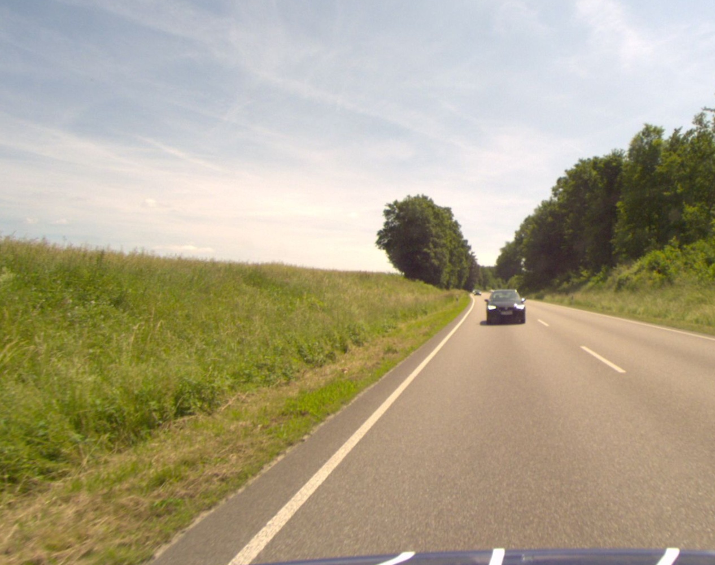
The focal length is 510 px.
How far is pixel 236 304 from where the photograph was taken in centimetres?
1570

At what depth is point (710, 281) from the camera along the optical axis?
77.5 ft

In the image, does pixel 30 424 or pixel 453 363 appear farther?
pixel 453 363

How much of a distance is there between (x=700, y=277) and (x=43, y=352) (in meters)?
30.6

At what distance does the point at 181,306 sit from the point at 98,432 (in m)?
9.59

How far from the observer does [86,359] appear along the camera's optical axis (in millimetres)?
9757

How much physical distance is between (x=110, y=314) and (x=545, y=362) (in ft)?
31.8

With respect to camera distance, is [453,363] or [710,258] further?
[710,258]

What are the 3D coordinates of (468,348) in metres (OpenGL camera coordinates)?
(3.22, -1.86, -14.25)

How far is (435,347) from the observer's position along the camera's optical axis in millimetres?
14852

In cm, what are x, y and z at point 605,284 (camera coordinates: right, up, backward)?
(2584, -12, -4893)

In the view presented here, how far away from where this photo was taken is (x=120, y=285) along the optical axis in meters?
13.9

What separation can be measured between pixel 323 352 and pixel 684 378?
315 inches

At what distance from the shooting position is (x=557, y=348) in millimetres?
13156

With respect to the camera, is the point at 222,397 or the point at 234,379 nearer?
the point at 222,397

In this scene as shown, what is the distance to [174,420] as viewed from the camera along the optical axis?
23.8 feet

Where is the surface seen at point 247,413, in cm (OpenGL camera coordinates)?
(-148, -195, -832)

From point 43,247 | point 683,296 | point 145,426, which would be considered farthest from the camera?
point 683,296

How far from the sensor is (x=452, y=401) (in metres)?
7.60

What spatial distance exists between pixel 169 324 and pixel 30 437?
6851 mm

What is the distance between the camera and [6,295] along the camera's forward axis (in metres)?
11.7

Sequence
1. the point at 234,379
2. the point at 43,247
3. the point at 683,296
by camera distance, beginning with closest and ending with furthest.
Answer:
1. the point at 234,379
2. the point at 43,247
3. the point at 683,296

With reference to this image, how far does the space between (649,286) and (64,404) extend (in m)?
37.3
